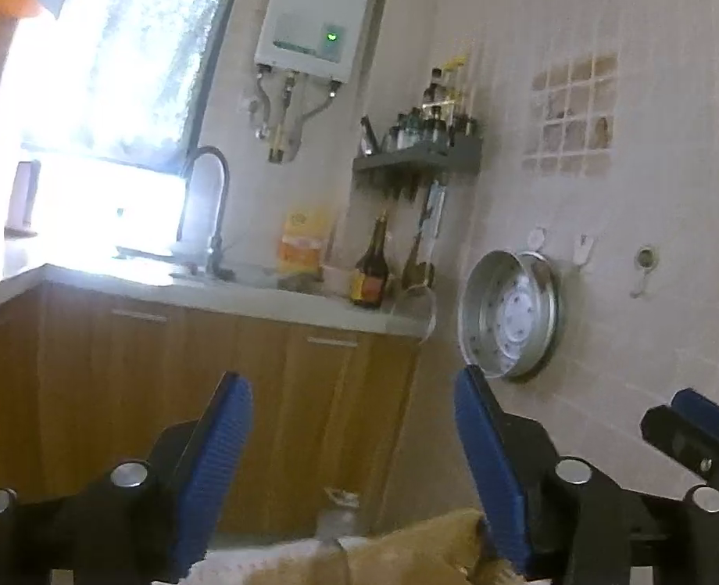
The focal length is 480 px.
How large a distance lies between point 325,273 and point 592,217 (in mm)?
857

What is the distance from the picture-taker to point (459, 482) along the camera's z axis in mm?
1078

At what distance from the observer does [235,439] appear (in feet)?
0.350

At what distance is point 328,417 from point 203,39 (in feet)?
4.474

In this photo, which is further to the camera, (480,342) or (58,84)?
(58,84)

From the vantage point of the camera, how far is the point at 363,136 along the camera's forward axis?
1515 millimetres

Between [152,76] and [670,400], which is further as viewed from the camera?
[152,76]

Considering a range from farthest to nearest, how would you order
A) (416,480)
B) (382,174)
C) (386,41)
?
(386,41)
(382,174)
(416,480)

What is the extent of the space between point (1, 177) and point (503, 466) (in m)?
1.759

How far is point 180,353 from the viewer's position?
115.3cm

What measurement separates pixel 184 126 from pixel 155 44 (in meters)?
0.338

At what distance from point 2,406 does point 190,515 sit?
106.5 cm

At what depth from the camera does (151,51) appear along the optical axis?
1.458 meters

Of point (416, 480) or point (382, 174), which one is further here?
point (382, 174)

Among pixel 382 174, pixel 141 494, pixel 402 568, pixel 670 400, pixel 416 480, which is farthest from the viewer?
pixel 382 174

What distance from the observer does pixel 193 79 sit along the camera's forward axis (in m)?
1.528

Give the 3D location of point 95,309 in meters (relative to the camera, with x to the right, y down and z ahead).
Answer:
(-0.652, 0.050, 1.064)

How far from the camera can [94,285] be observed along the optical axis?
105.4 cm

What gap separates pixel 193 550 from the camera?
0.075m

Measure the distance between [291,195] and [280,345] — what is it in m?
0.695

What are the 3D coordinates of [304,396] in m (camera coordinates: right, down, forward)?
(-0.148, 0.281, 1.278)

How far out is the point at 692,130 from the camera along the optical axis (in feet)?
1.906

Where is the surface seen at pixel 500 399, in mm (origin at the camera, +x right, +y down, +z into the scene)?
(302, 232, 986)
